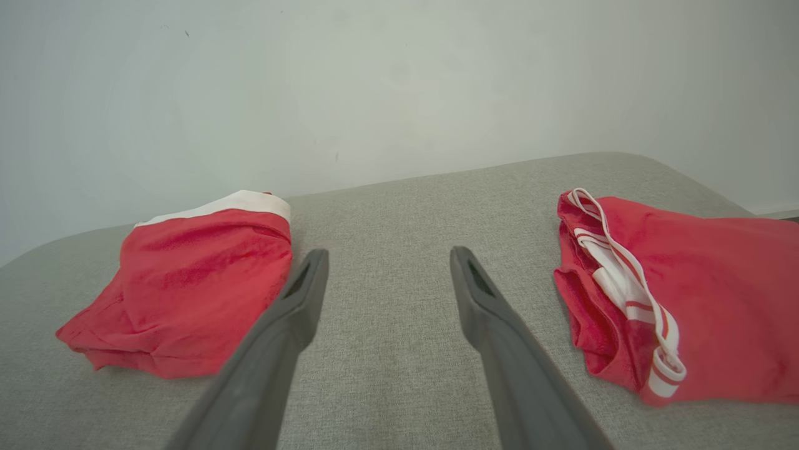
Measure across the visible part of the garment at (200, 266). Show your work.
Real size ≈ 17.3 cm
Edge pixels: (123, 366), (259, 192)
Size in pixels = √((259 - 123)² + (366 - 192)²) = 221 px
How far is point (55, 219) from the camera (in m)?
0.66
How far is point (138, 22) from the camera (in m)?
0.46
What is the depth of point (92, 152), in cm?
57.8
